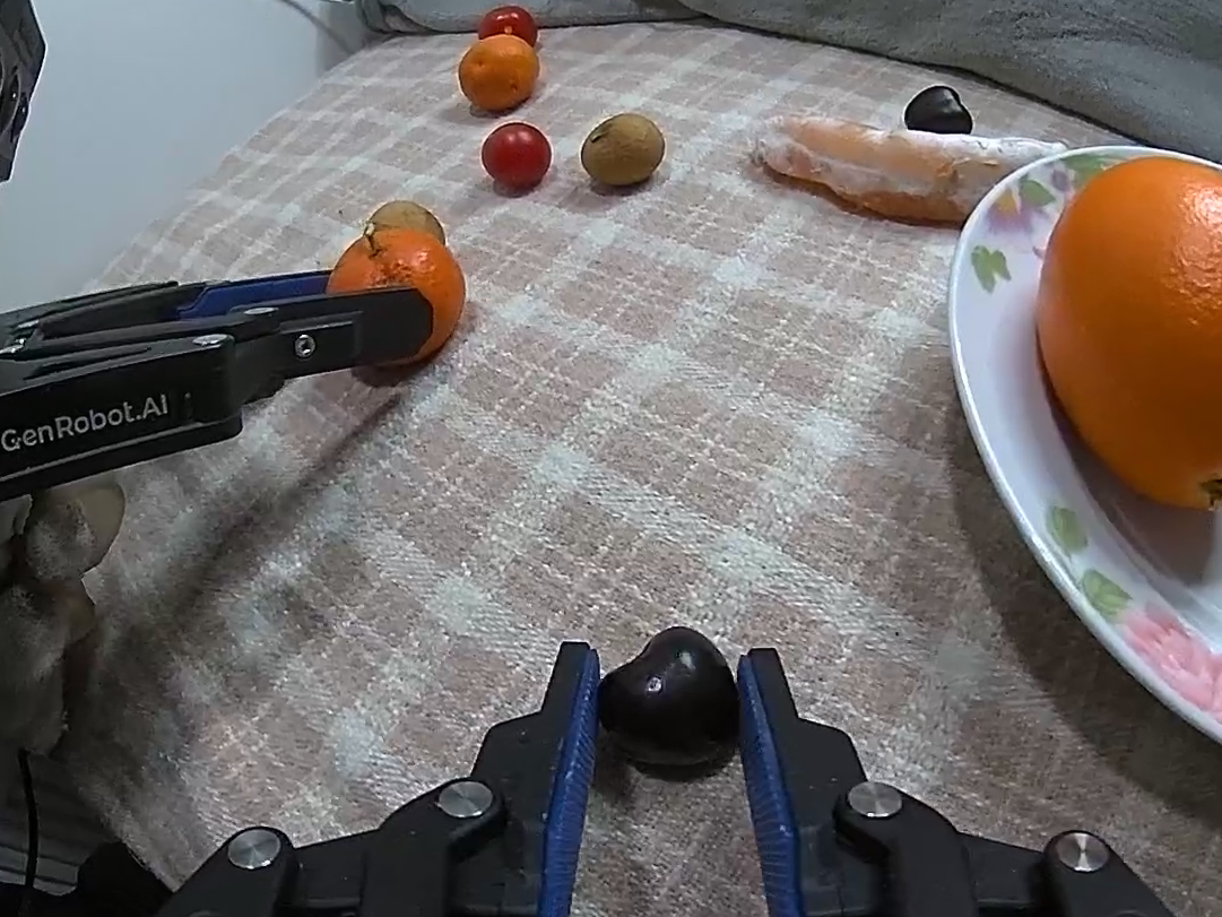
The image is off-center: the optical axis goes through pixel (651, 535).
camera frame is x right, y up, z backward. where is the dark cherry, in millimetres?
(1, -34, -111)
